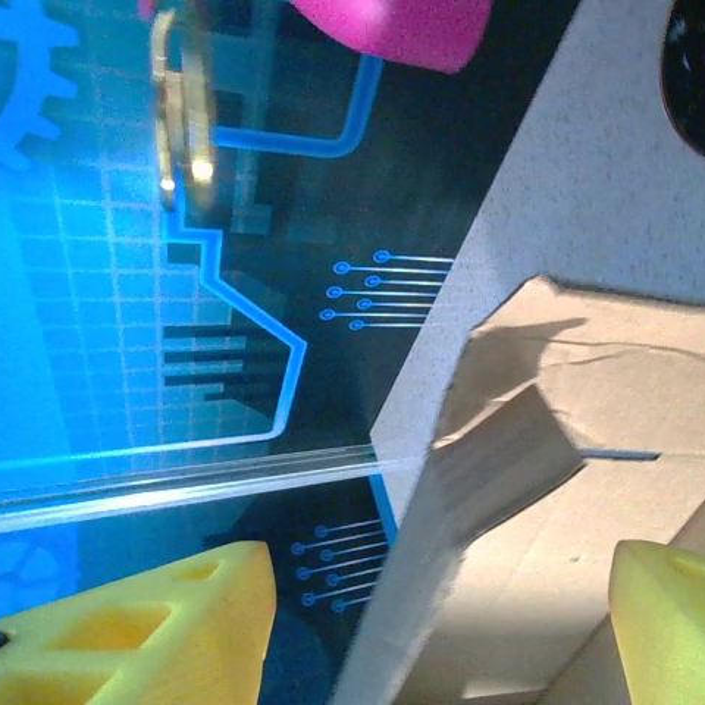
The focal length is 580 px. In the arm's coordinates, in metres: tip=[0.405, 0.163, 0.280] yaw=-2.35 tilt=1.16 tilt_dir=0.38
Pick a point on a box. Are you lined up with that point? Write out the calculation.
Box: at (651, 441)
Going straight down, the gripper lands: right of the picture
Gap right in the picture ≈ -0.100 m
Gap up in the picture ≈ -0.014 m
Picture right, in the arm's axes = (cos(yaw), sin(yaw)) = (cos(-2.35), sin(-2.35)) = (-0.703, -0.711)
Picture up, in the arm's axes = (-sin(yaw), cos(yaw)) = (0.711, -0.703)
Move = gap right * picture right + gap up * picture up = -0.100 * (-0.703, -0.711) + (-0.014) * (0.711, -0.703) = (0.060, 0.081) m
Target = tip + move = (0.405, 0.163) + (0.060, 0.081) = (0.465, 0.244) m
Length of the move = sqrt(0.060^2 + 0.081^2) = 0.101 m
Lined up (within 0.02 m)? 0.101 >= 0.02, so no
